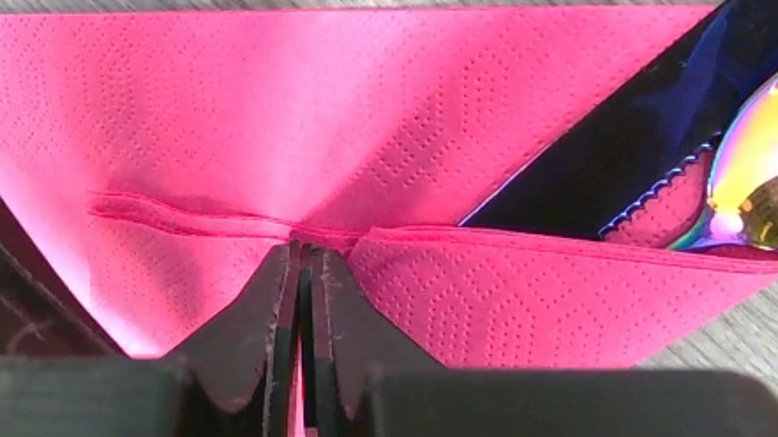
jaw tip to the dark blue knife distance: 7.9 cm.
